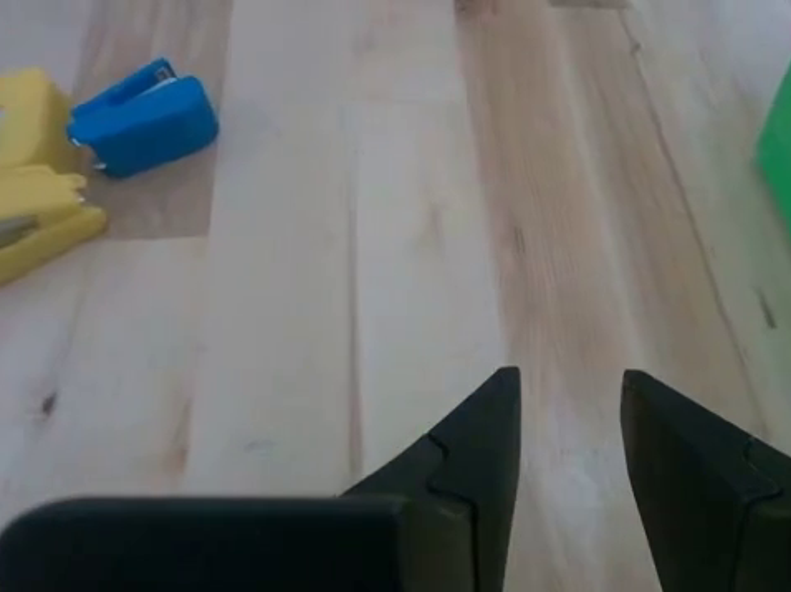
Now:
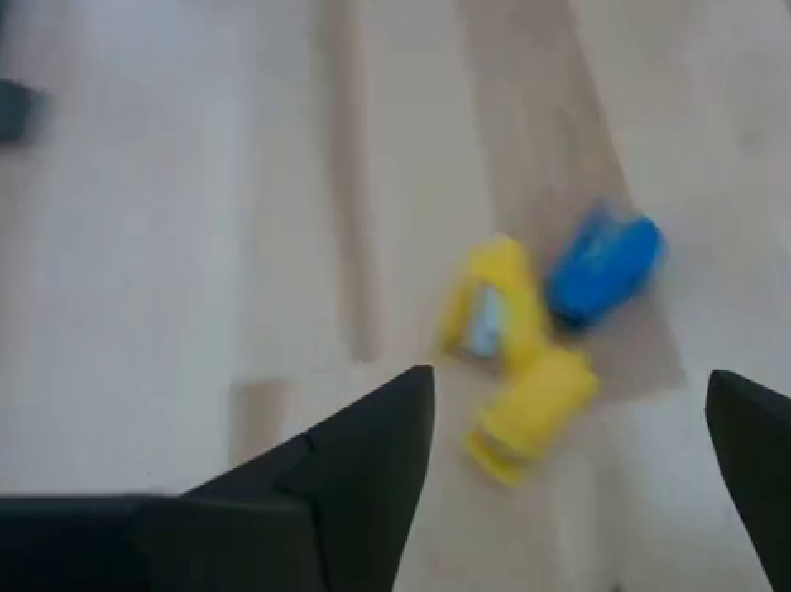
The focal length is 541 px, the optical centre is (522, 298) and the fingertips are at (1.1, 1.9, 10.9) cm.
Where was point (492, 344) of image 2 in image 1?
out of view
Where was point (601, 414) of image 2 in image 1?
[101, 246]
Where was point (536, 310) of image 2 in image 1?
[41, 135]
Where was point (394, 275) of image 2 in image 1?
out of view
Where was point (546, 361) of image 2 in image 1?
[15, 172]
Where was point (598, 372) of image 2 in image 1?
[99, 203]
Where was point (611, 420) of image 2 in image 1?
[109, 253]
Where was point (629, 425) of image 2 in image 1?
[127, 259]
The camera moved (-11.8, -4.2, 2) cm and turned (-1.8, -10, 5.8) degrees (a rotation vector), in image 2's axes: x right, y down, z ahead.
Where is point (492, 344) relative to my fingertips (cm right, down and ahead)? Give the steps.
In image 1: out of view, so can't triangulate
Estimated depth ≈ 15.4 cm
Right of the camera = (x − centre x) × depth ÷ focal length = (492 − 522) × 15.4 ÷ 541 = -0.9 cm
Down from the camera = (y − centre y) × depth ÷ focal length = (344 − 298) × 15.4 ÷ 541 = 1.3 cm
Offset = (right, down, depth) − fingertips = (-0.9, 1.3, 15.4) − (1.1, 1.9, 10.9) = (-2.0, -0.6, 4.5) cm
If I closed now, would that point be between the fingertips? no
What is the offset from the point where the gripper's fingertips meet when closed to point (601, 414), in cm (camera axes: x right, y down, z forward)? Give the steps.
In image 1: (101, 246)
Lens distortion: small
With the camera's turn undone = (101, 246) rotated by (1.8, 10, -5.8) degrees = (231, 269)
Shift in x = 231 − 601 = -370 px
Pixels from centre = 231 − 522 = -291 px
Depth = (focal length × move right − pixels from centre × move ahead) ÷ shift = (541 × (-11.8) − (-291) × 2) ÷ (-370) = (-6383.8 − (-582)) ÷ (-370) = -5801.8 ÷ (-370) = 15.7 cm
Right of the camera = (x − centre x) × depth ÷ focal length = (601 − 522) × 15.7 ÷ 541 = 2.3 cm
Down from the camera = (y − centre y) × depth ÷ focal length = (414 − 298) × 15.7 ÷ 541 = 3.4 cm
Offset = (right, down, depth) − fingertips = (2.3, 3.4, 15.7) − (1.1, 1.9, 10.9) = (1.2, 1.5, 4.8) cm
If I closed now, would that point be between the fingertips? no
